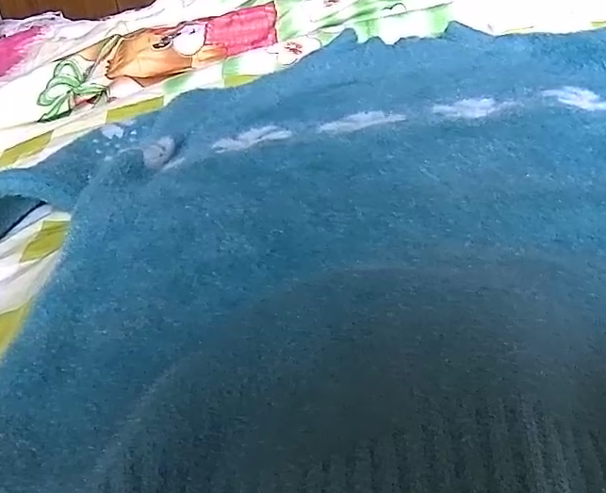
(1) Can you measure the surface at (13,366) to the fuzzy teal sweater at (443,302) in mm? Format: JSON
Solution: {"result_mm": 165}
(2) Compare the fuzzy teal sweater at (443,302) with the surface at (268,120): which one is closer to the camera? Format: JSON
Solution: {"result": "fuzzy teal sweater at (443,302)"}
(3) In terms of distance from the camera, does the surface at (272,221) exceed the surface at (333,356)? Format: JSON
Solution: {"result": true}
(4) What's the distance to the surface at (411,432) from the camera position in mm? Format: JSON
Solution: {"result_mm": 189}
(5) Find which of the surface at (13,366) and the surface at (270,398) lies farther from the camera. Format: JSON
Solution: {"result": "surface at (13,366)"}
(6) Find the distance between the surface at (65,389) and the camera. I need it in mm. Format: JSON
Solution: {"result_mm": 245}
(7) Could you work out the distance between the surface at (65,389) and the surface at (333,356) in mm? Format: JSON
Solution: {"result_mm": 101}
